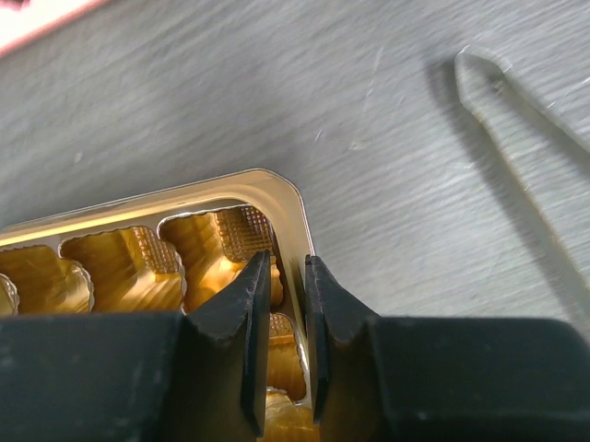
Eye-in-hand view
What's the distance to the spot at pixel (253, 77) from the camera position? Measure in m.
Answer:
~0.165 metres
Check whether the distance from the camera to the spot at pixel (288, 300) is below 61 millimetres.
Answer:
nope
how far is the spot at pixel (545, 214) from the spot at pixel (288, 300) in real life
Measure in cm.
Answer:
~12.8 centimetres
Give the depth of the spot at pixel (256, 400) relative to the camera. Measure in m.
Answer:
~0.079 metres
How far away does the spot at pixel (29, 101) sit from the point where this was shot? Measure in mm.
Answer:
~180 millimetres
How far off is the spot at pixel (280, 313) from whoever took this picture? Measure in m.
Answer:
~0.137 metres
